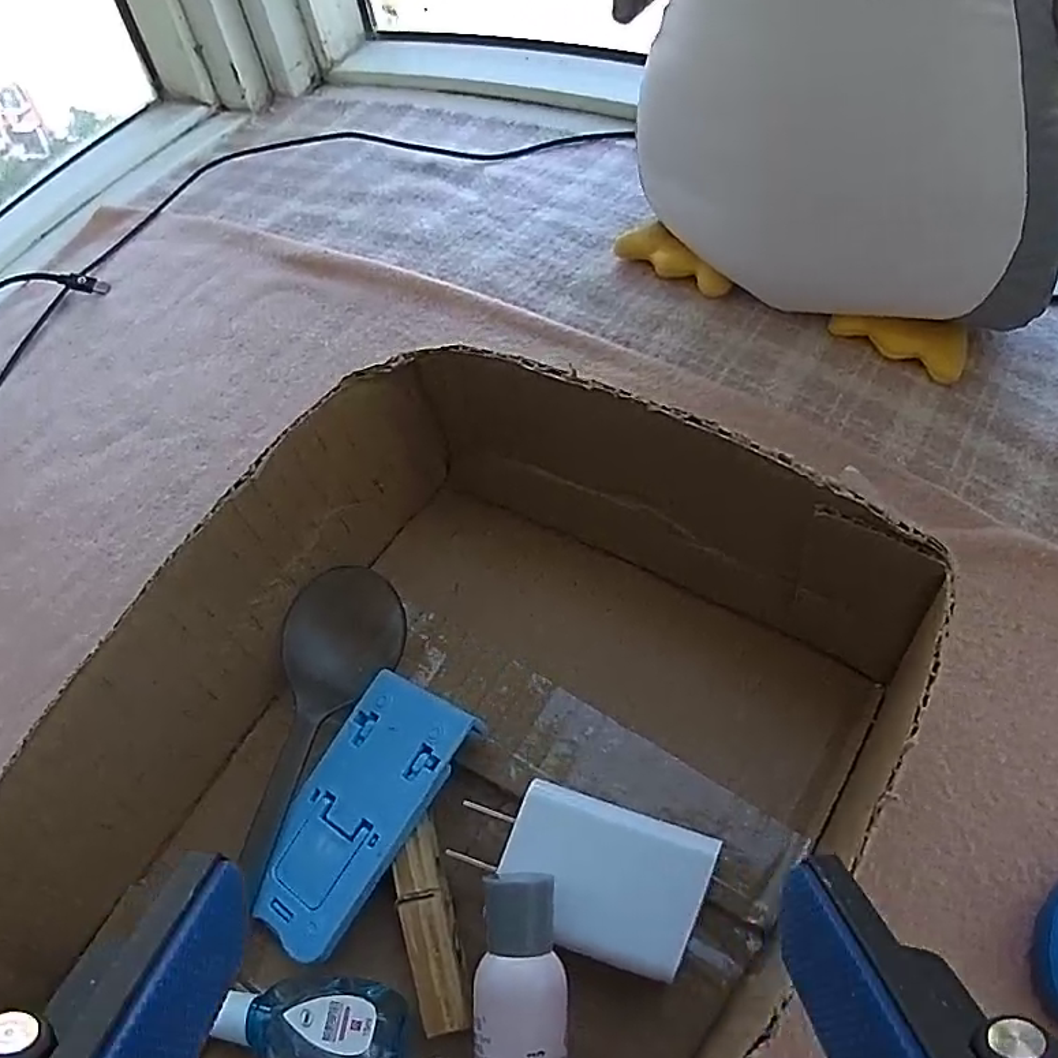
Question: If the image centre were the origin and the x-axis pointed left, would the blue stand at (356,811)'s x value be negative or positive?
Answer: positive

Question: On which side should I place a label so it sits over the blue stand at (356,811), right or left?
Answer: left

